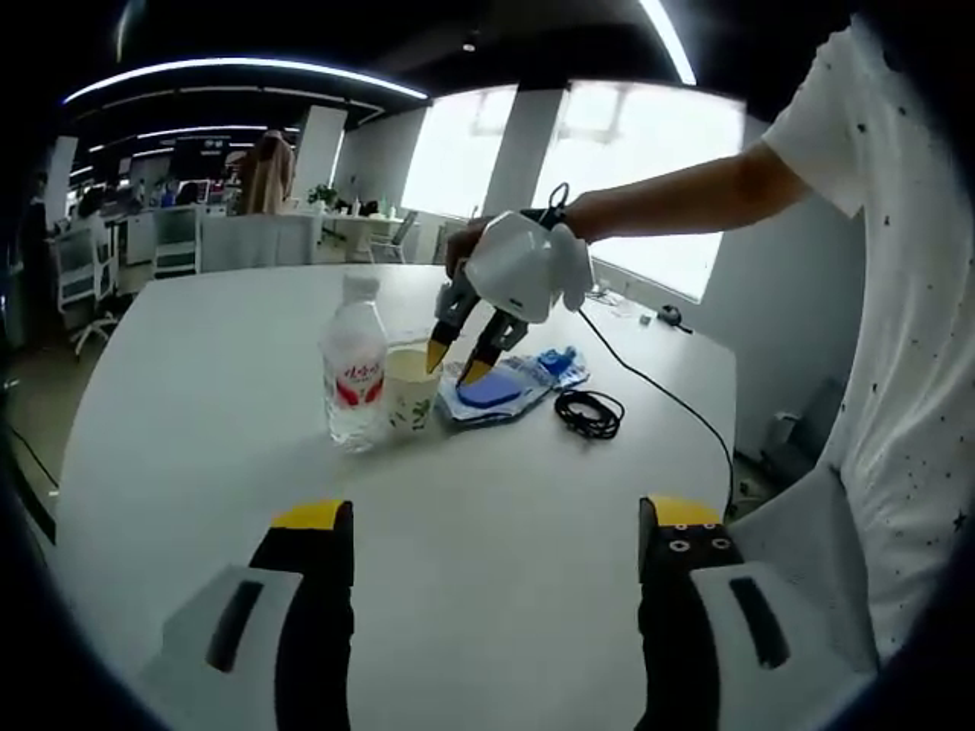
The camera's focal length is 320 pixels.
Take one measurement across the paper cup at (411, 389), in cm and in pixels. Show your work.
Actual size ≈ 9.4 cm
Edges: (408, 433), (415, 350)
Size in the image = √((415 − 408)² + (433 − 350)²) = 83 px
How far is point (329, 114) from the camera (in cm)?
377.1
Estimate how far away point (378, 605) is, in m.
0.17
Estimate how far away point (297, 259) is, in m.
0.94
